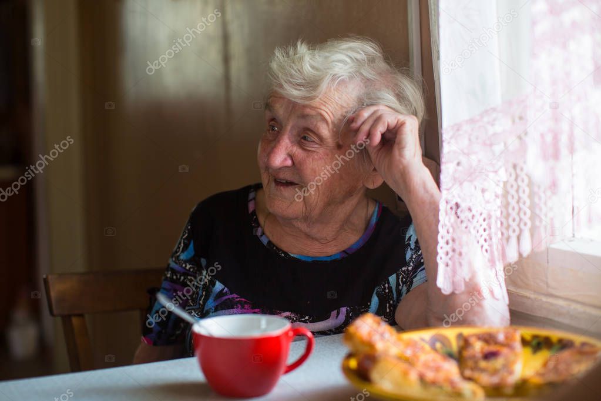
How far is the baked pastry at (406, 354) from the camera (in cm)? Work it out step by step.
Opposite edges: (347, 328), (482, 400)
Real size across the line of sight ≈ 17.5 cm
Size in pixels = √((482 - 347)² + (400 - 328)²) = 153 px
Focal length ≈ 650 px
Distance from the camera = focal length × real size / size in pixels = 650 × 17.5 / 153 = 74.3 cm
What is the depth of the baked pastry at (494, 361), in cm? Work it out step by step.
Opposite edges: (458, 358), (522, 358)
Real size across the line of sight ≈ 7.7 cm
Size in pixels = 522 - 458 = 64 px
Distance from the camera = focal length × real size / size in pixels = 650 × 7.7 / 64 = 78.2 cm
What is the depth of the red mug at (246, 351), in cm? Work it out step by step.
Opposite edges: (193, 345), (314, 345)
Real size across the line of sight ≈ 15.2 cm
Size in pixels = 314 - 193 = 121 px
Distance from the camera = focal length × real size / size in pixels = 650 × 15.2 / 121 = 81.7 cm
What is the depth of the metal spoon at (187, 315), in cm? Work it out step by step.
Opposite edges: (156, 293), (212, 335)
Real size across the line of sight ≈ 9.1 cm
Size in pixels = √((212 - 156)² + (335 - 293)²) = 70 px
Distance from the camera = focal length × real size / size in pixels = 650 × 9.1 / 70 = 84.5 cm
